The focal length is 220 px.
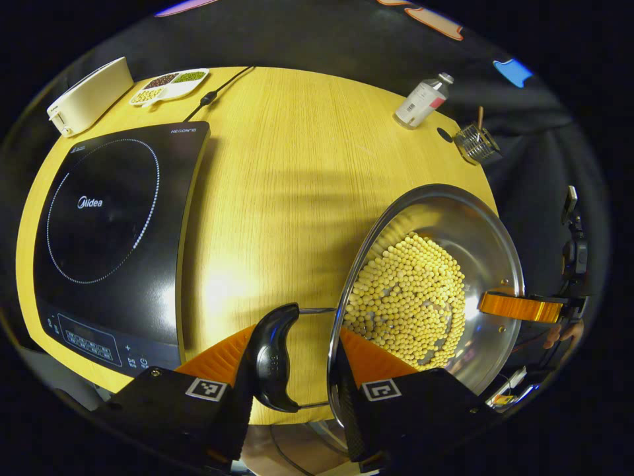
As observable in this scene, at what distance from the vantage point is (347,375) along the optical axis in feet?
0.254

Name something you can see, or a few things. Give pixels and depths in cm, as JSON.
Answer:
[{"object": "yellow wooden table", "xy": [282, 198], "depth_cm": 18.6}]

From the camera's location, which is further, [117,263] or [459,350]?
[459,350]

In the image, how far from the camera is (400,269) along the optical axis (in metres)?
0.191

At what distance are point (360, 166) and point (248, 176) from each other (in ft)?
0.409

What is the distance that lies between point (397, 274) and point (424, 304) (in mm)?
54

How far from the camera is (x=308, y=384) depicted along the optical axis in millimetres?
150

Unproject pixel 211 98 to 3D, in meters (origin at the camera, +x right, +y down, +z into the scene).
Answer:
(-0.121, -0.194, 0.175)

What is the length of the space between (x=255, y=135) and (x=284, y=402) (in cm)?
26.2

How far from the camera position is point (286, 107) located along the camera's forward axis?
0.225 m

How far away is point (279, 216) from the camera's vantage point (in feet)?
0.591

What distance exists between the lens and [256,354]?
9.3 centimetres

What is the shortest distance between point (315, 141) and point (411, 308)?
228 millimetres

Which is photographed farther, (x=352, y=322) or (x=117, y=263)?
(x=352, y=322)

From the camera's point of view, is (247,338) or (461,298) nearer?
(247,338)

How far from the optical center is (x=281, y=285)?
165 millimetres

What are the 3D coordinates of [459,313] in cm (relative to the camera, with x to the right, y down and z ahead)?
(18.5, 10.6, 20.6)

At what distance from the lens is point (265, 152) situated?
19.6 cm
